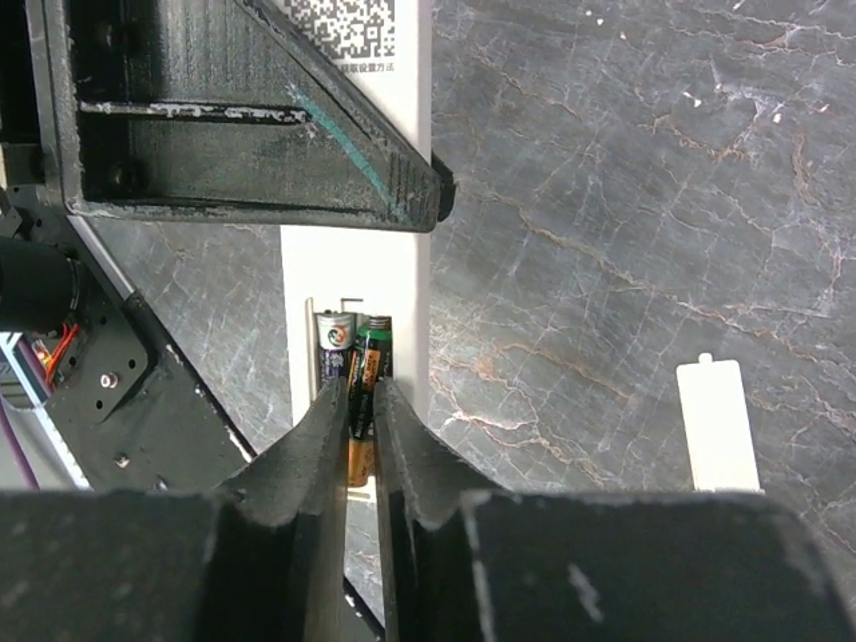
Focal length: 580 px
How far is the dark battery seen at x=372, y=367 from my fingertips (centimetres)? 0.6 centimeters
